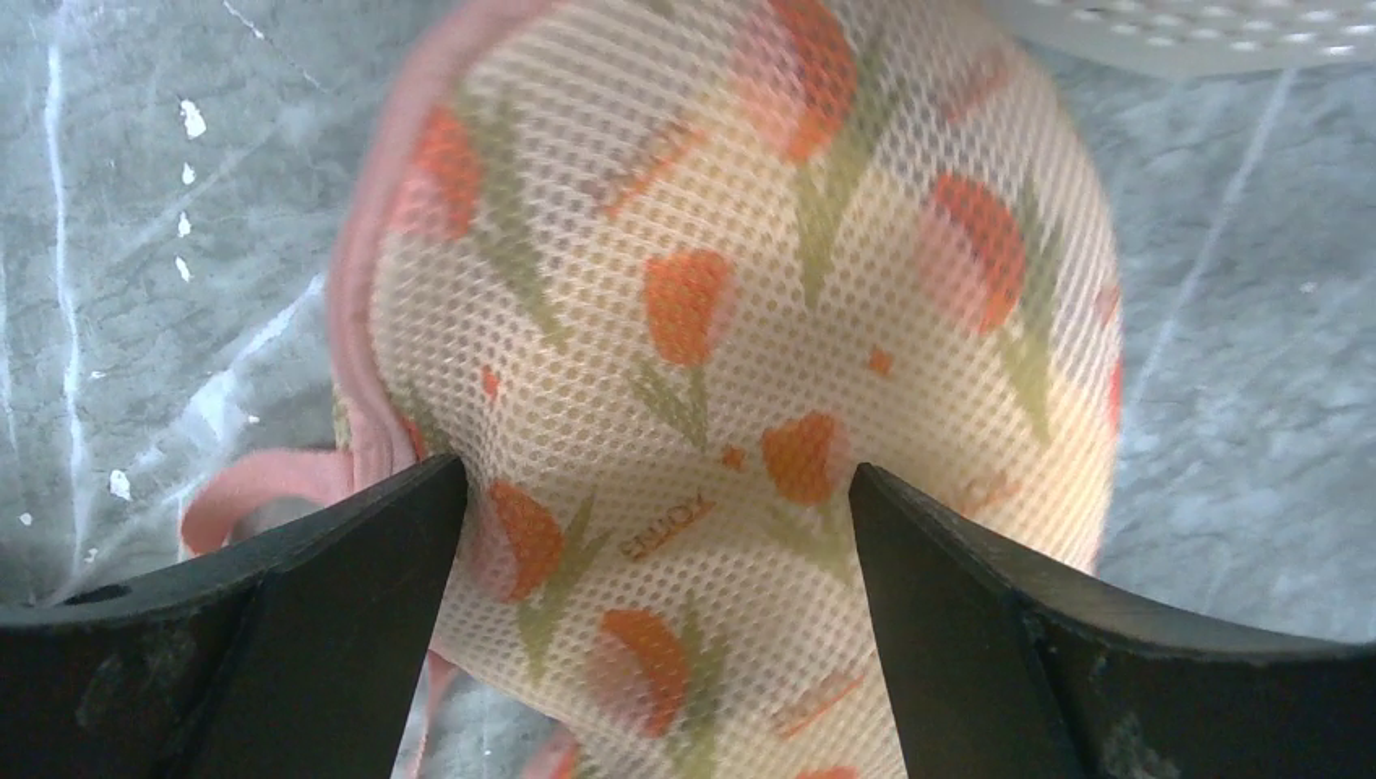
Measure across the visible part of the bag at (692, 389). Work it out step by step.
Actual size: about 16.9 cm
Endpoints: (335, 389), (1118, 389)
Size in the image = 1118 - 335 = 783 px
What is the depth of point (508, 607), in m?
0.148
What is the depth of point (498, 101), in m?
0.127
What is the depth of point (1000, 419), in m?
0.146
